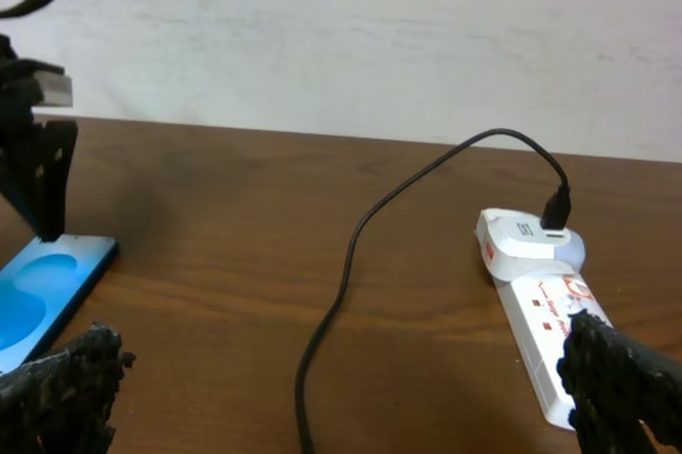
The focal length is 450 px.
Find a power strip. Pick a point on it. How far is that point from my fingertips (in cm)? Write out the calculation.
Where the fingertips would meet: pixel (328, 368), depth ≈ 9.5 cm
Power strip: pixel (533, 256), depth ≈ 32.1 cm
Forward = object depth - fingertip depth = 32.1 - 9.5 = 22.6 cm
Right of the fingertips ≈ 14.7 cm
Down from the fingertips ≈ 0.3 cm
Straight-line distance = √(forward² + right² + down²) = √(22.6² + 14.7² + 0.3²) = 27.0 cm
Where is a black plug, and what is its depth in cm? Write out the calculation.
Position in the image: (558, 207)
Edges: (551, 228), (565, 186)
Span in pixels = √((565 - 551)² + (228 - 186)²) = 44 px
Actual span ≈ 3.2 cm
Distance from the camera = focal length × actual span / span in pixels = 450 × 3.2 / 44 = 32.7 cm
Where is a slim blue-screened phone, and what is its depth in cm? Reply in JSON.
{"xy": [4, 328], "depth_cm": 29.4}
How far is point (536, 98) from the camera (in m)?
0.565
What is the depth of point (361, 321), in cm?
32.7
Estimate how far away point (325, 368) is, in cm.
29.0
